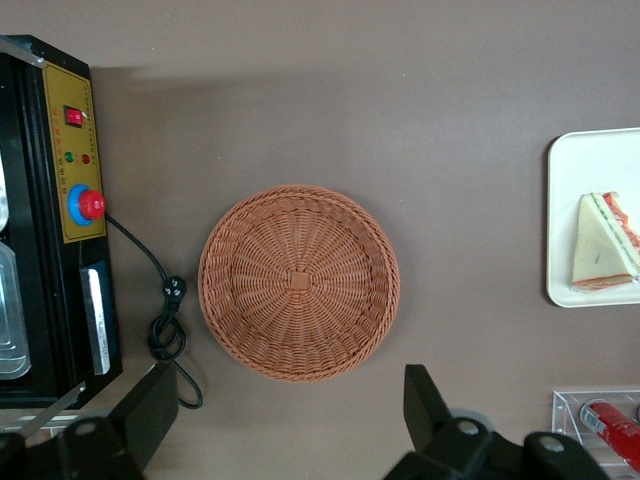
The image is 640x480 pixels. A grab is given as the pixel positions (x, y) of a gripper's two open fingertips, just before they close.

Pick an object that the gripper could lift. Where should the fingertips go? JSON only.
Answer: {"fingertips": [[153, 310], [182, 318]]}

